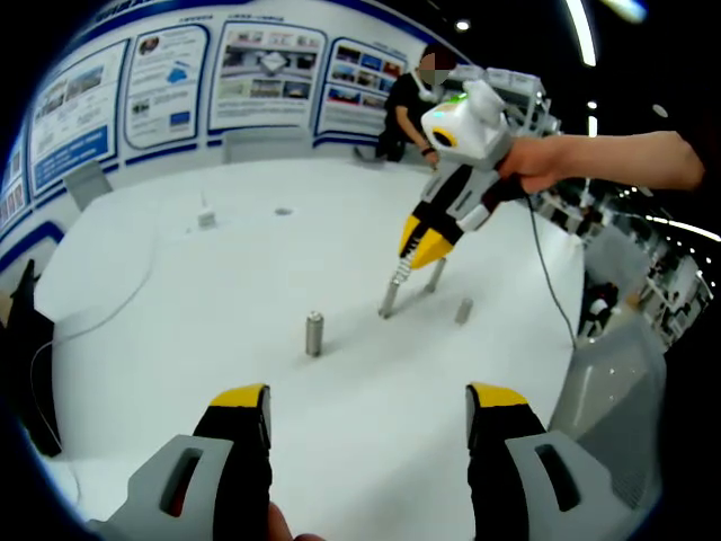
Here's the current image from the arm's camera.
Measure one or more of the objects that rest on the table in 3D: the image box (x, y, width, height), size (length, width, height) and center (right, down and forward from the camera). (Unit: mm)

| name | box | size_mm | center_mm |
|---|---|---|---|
| silver metal cylinder | [305, 311, 19, 46] | [16, 10, 56] | [-44, 64, 216] |

